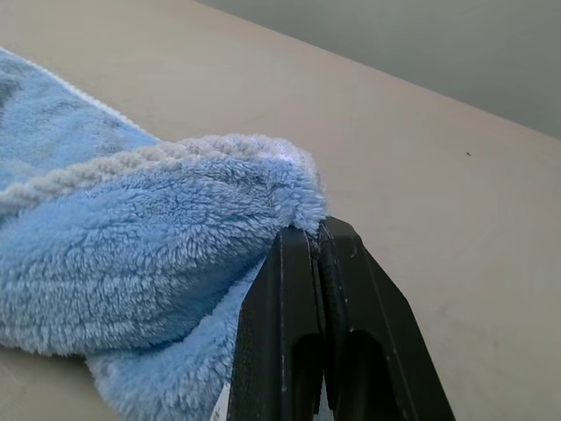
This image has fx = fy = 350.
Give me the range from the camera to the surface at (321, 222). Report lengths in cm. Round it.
~9 cm.

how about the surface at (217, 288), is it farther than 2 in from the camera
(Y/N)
Y.

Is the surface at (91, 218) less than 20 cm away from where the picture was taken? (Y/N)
Y.

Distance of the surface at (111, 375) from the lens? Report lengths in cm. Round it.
~9 cm.

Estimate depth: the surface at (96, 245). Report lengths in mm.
~91 mm.

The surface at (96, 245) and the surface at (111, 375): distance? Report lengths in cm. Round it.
~3 cm.

